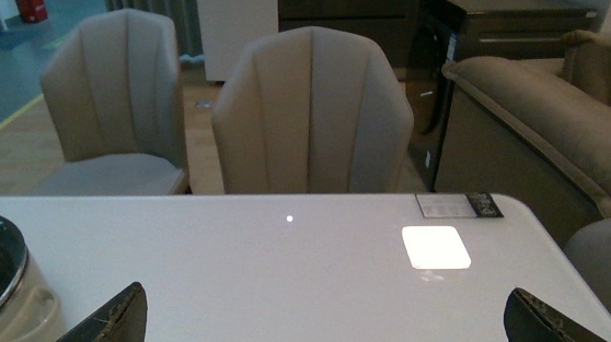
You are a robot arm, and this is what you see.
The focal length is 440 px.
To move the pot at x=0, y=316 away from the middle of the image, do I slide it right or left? Left
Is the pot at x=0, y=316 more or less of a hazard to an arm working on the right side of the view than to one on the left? Less
